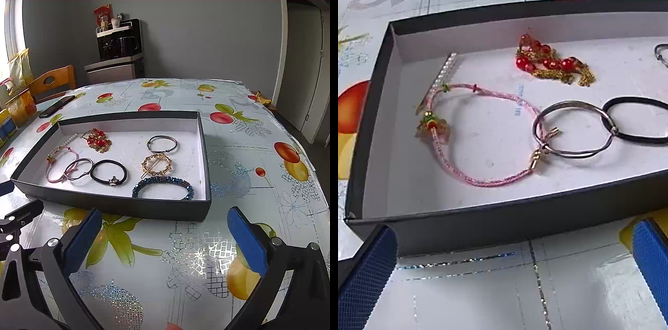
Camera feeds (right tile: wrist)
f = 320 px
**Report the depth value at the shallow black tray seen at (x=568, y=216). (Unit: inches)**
Approximately 5.4 inches.

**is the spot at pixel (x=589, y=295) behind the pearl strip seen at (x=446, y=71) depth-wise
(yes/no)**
No.

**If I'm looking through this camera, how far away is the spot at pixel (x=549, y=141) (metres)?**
It's roughly 0.187 metres from the lens.

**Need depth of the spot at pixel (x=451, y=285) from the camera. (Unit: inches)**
It's roughly 5.6 inches from the lens.

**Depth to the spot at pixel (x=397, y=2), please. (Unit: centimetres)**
Somewhere near 33.3 centimetres.

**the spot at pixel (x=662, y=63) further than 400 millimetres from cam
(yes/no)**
No.

